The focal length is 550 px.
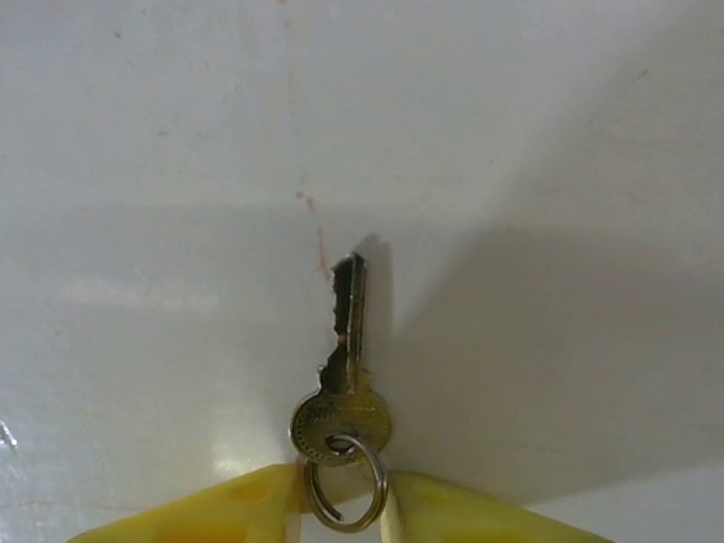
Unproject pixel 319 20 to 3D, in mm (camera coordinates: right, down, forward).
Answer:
(-5, -30, 67)

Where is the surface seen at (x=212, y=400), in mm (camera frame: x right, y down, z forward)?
(-24, 21, 85)

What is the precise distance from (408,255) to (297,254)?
15mm

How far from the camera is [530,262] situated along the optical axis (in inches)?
2.99

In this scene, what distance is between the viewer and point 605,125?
2.74 inches

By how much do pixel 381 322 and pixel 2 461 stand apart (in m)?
0.07

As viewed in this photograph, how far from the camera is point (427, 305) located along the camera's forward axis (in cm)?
7.9

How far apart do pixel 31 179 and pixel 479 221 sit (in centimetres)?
6.2

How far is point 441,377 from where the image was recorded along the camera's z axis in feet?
0.27

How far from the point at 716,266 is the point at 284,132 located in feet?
0.20

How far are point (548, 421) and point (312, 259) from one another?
44 mm

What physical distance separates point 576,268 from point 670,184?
0.01 metres

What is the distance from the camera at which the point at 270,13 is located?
0.07 m

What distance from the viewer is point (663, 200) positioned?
0.238 feet

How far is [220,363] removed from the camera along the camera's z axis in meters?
0.08

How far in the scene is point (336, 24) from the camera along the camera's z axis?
0.07m

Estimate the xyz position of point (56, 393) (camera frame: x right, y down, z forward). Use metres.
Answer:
(-0.050, 0.020, 0.086)

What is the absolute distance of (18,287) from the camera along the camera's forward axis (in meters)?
0.08
